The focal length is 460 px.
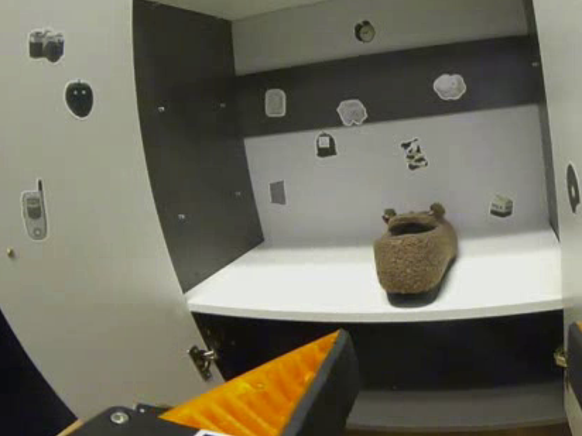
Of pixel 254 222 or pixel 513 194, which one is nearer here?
pixel 513 194

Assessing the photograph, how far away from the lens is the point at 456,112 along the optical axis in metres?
0.643

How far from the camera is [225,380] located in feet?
2.119

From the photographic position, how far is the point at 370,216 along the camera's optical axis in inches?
29.65

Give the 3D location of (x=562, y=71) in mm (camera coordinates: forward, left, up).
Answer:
(253, -185, 113)

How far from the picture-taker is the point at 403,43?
640mm

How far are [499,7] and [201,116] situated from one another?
50.4 cm

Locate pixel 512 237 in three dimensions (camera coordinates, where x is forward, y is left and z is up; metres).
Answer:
(0.604, -0.317, -0.042)

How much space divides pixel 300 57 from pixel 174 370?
0.577 meters

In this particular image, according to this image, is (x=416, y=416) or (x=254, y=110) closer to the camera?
(x=416, y=416)

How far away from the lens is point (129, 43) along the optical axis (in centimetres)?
51.5

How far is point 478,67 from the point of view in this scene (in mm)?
607

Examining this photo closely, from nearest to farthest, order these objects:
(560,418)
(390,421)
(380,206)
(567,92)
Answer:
(567,92)
(560,418)
(390,421)
(380,206)

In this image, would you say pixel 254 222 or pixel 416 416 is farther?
pixel 254 222

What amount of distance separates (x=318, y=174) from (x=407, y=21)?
12.71 inches

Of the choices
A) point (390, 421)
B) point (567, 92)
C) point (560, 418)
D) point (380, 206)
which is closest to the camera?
point (567, 92)

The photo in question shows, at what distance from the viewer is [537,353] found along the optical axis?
1.926 ft

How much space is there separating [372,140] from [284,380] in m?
0.623

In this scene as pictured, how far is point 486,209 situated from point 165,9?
0.607 m

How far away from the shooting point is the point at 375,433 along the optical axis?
0.681 m

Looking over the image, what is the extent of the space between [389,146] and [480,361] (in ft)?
1.365

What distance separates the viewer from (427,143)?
67.7 cm

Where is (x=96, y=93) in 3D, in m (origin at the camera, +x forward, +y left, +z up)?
(0.474, 0.235, 0.140)
